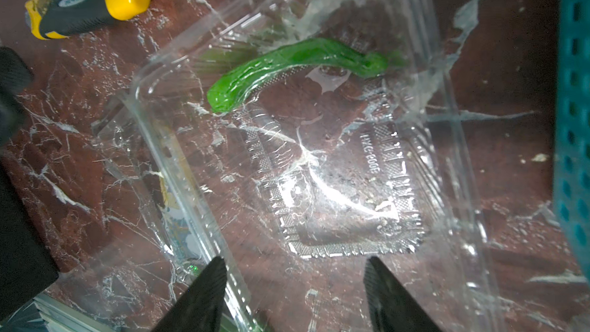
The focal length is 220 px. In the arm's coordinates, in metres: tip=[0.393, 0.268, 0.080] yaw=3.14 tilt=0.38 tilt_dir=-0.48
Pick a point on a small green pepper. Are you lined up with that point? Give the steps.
Small green pepper: pixel (313, 51)
Spot straight below the gripper: (327, 191)
Error right in the image ≈ -0.009 m
Error up in the image ≈ 0.084 m
Image right, in the arm's axes = (cos(yaw), sin(yaw)) = (cos(3.14), sin(3.14)) = (-1.000, 0.002)
Image up, in the arm's axes = (-sin(yaw), cos(yaw)) = (-0.002, -1.000)
Move = error right * image right + error up * image up = -0.009 * (-1.000, 0.002) + 0.084 * (-0.002, -1.000) = (0.009, -0.084) m
Target = tip + move = (0.393, 0.268) + (0.009, -0.084) = (0.402, 0.184) m
Distance to move = sqrt(0.009^2 + (-0.084)^2) = 0.084 m
Lined up (within 0.02 m)? 0.084 >= 0.02, so no
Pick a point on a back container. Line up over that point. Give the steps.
Back container: pixel (307, 181)
Spot straight below the gripper: (327, 191)
Error right in the image ≈ -0.014 m
Error up in the image ≈ 0.005 m
Image right, in the arm's axes = (cos(yaw), sin(yaw)) = (cos(3.14), sin(3.14)) = (-1.000, 0.002)
Image up, in the arm's axes = (-sin(yaw), cos(yaw)) = (-0.002, -1.000)
Move = error right * image right + error up * image up = -0.014 * (-1.000, 0.002) + 0.005 * (-0.002, -1.000) = (0.014, -0.005) m
Target = tip + move = (0.393, 0.268) + (0.014, -0.005) = (0.407, 0.263) m
Distance to move = sqrt(0.014^2 + (-0.005)^2) = 0.015 m
Lined up to begin with (within 0.02 m)? 0.015 < 0.02, so yes
